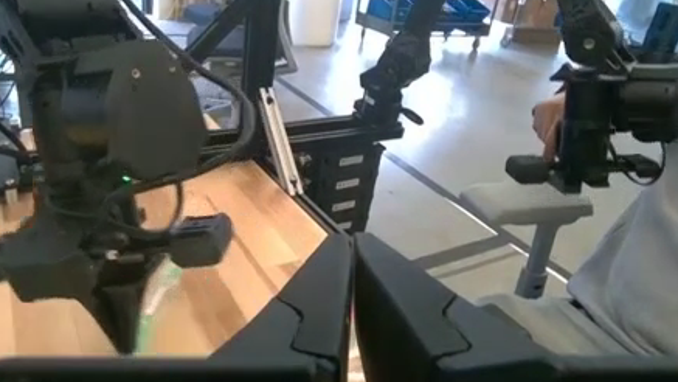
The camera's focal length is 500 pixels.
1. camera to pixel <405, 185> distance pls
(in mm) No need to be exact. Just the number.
2465
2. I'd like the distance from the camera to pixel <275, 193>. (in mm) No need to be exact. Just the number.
643
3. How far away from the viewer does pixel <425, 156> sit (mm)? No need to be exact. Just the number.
2800
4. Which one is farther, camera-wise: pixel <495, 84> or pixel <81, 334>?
pixel <495, 84>
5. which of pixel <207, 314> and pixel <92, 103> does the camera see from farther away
pixel <207, 314>
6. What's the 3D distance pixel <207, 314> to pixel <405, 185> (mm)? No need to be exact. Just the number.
2076
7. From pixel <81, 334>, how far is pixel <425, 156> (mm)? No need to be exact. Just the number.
2516
